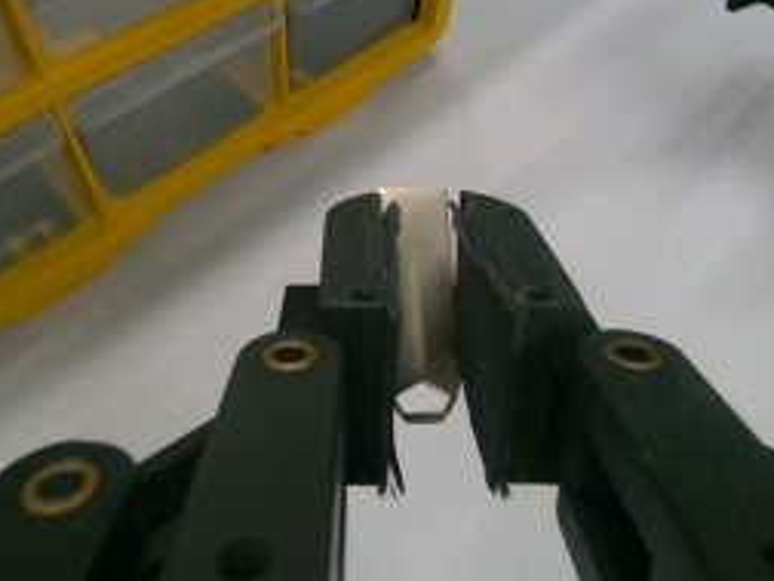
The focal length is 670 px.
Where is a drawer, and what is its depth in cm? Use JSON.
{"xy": [188, 96], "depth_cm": 33.9}
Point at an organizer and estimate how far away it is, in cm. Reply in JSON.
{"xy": [26, 26], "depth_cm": 24.4}
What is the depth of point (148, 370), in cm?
32.0
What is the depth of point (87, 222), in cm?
33.8
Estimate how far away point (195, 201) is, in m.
0.380
